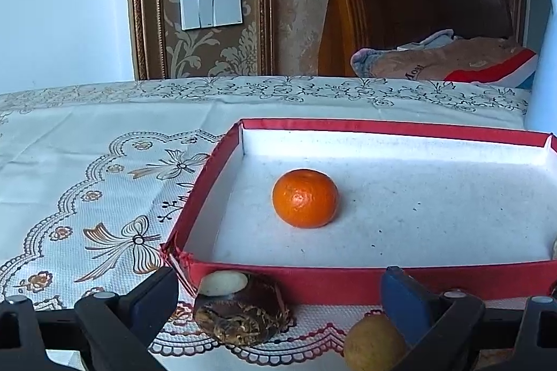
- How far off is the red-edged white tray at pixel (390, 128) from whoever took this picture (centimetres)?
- 35.1 cm
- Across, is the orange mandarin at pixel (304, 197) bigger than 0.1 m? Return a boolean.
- False
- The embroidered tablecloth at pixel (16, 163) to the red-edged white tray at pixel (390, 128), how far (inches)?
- 15.0 in
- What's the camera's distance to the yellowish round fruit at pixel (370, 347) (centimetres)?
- 15.7 cm
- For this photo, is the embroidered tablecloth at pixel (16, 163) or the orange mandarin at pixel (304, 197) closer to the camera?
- The orange mandarin
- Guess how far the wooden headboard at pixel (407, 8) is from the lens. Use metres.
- 1.368 m
